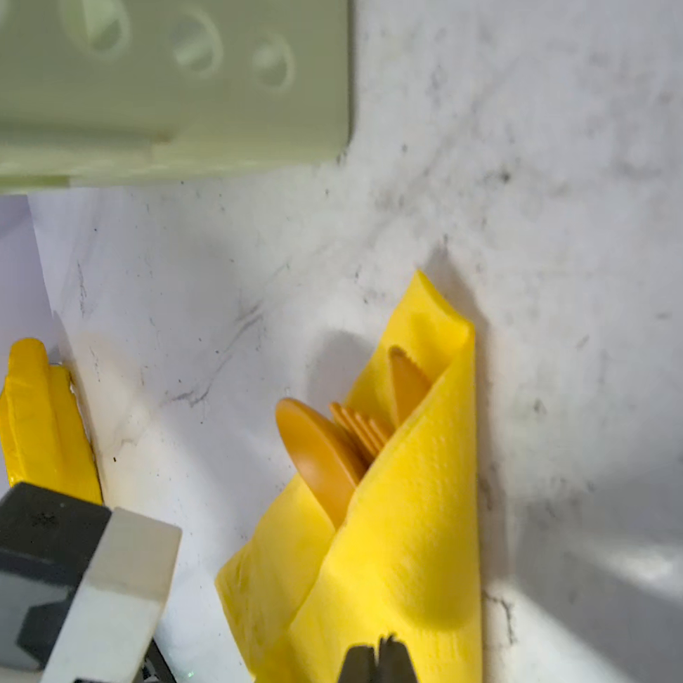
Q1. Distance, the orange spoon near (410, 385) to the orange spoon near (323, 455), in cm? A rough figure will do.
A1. approximately 3 centimetres

